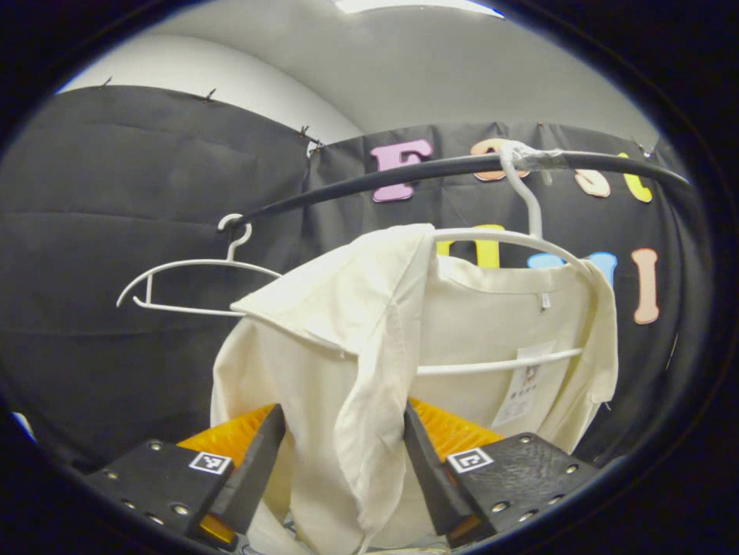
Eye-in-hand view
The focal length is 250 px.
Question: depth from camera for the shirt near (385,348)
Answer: Its depth is about 4.1 inches.

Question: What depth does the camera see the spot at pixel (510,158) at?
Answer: About 6.0 inches from the camera.

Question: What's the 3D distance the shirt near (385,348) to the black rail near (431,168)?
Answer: That's roughly 7.6 inches.

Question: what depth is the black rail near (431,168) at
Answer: I'd say 8.4 inches.

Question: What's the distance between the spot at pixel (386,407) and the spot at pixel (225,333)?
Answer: approx 36.7 inches

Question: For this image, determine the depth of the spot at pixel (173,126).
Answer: Roughly 24.8 inches.

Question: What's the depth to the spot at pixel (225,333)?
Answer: Somewhere near 32.3 inches.

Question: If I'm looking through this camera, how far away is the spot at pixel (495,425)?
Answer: Approximately 7.0 inches.

